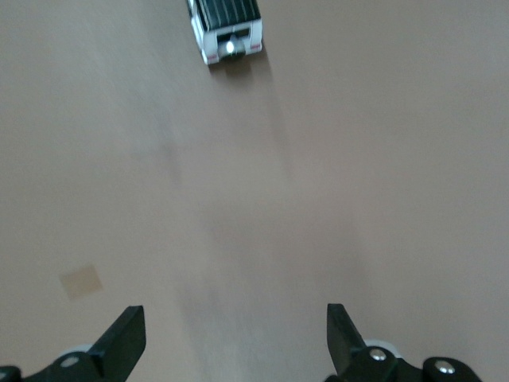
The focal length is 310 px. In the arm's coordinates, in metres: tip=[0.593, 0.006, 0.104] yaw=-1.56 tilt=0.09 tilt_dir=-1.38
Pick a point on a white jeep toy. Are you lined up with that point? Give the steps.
White jeep toy: pixel (227, 25)
Where the gripper would land: (234, 255)
Offset right in the picture ~ -0.001 m
Offset up in the picture ~ 0.180 m
Picture right, in the arm's axes = (cos(yaw), sin(yaw)) = (cos(-1.56), sin(-1.56)) = (0.011, -1.000)
Picture up, in the arm's axes = (-sin(yaw), cos(yaw)) = (1.000, 0.011)
Move = offset right * picture right + offset up * picture up = -0.001 * (0.011, -1.000) + 0.180 * (1.000, 0.011) = (0.180, 0.003) m
New position = tip + move = (0.593, 0.006) + (0.180, 0.003) = (0.773, 0.009) m
Distance to move = sqrt(0.180**2 + 0.003**2) = 0.180 m
Lined up (within 0.02 m)? 0.180 >= 0.02, so no
